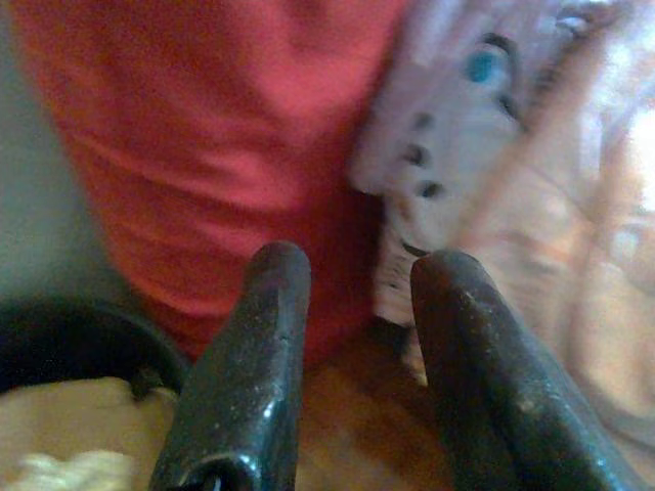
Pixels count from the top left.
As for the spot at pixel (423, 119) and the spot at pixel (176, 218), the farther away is the spot at pixel (423, 119).
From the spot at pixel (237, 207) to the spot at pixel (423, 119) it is 18.9 cm.
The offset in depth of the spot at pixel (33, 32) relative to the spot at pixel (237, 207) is -13.4 cm.
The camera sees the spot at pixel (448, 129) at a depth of 37.8 cm.
